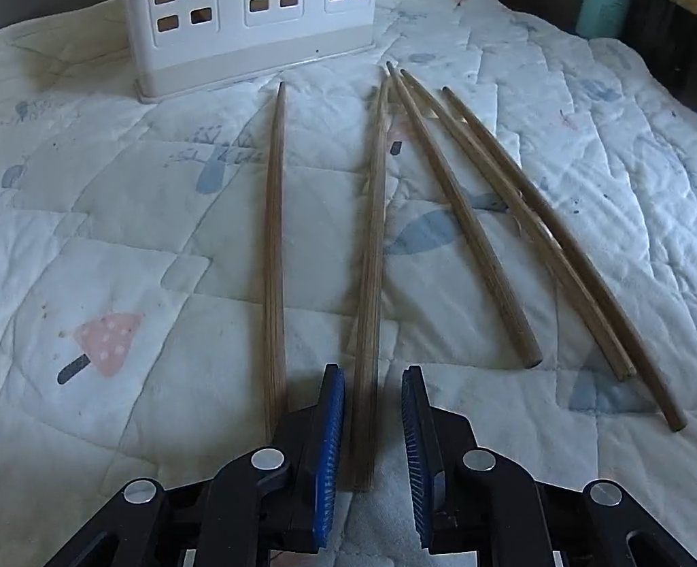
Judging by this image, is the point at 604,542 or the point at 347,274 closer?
the point at 604,542

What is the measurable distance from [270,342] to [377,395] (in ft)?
0.124

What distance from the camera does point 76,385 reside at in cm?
11.9

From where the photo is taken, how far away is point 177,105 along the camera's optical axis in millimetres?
235

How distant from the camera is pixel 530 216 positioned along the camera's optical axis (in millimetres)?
174

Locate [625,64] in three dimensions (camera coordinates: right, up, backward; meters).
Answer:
(0.297, 0.238, -0.335)

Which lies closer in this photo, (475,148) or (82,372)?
(82,372)

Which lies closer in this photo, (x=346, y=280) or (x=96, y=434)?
(x=96, y=434)

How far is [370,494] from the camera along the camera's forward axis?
10.6 centimetres

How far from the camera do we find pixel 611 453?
111mm

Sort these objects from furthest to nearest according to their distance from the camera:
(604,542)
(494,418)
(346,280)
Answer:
(346,280)
(494,418)
(604,542)

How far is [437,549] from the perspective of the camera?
65 mm

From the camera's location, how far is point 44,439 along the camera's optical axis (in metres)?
0.105

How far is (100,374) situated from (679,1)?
72.5cm

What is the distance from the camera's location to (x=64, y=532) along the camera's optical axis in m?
0.087

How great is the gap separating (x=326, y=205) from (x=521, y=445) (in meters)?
0.121

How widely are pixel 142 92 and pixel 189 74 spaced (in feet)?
0.120

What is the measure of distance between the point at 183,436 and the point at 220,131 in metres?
0.165

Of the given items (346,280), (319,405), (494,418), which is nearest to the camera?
(319,405)

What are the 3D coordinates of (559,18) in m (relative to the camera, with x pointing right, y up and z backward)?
(0.337, 0.433, -0.518)

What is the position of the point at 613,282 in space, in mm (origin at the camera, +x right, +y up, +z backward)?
(114, 0, -156)

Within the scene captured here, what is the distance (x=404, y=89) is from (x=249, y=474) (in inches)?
9.49

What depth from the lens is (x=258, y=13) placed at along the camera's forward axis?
232mm
